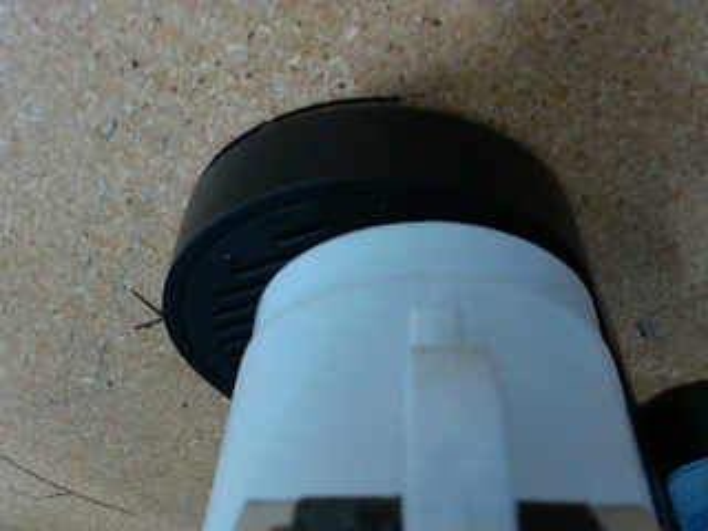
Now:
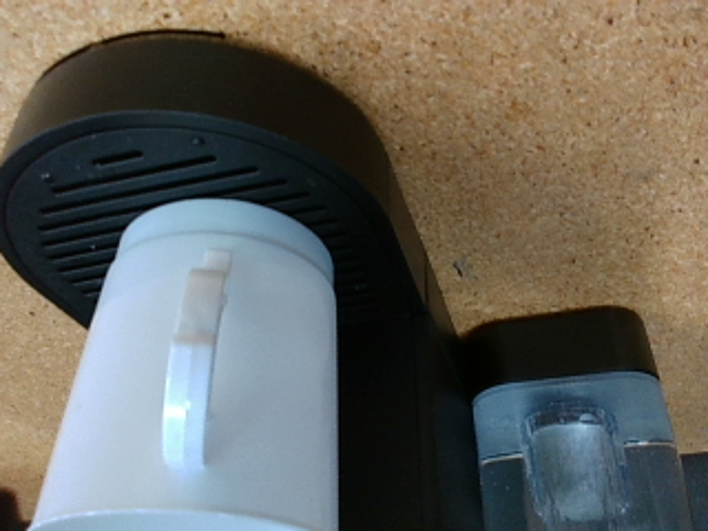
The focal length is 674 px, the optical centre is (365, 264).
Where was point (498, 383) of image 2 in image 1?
[699, 458]
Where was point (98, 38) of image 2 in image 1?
[271, 116]
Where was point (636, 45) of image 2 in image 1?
out of view
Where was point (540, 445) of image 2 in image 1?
out of view
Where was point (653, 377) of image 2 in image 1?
out of view
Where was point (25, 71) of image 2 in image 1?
[196, 157]
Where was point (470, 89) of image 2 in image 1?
[666, 127]
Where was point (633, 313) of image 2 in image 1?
out of view
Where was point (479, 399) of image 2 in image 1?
[674, 478]
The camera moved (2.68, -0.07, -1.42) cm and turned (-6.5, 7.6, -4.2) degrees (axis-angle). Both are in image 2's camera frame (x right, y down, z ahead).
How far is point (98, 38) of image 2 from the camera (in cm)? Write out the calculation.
In image 1: (271, 116)
Lens distortion: small
With the camera's turn undone = (271, 116) rotated by (6.5, -7.6, 4.2) degrees = (188, 18)
Disparity in x = 188 - 98 = 90 px
Pixels from centre = 188 - 365 = -177 px
Depth = (focal length * move right - pixels from centre * move ahead) / disparity = (674 * 2.68 - (-177) * (-1.42)) / 90 = (1806.32 - 251.34) / 90 = 1554.98 / 90 = 17.3 cm
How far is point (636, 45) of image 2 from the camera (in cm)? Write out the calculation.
In image 1: out of view, so can't triangulate
Depth by eye ~ 17.9 cm
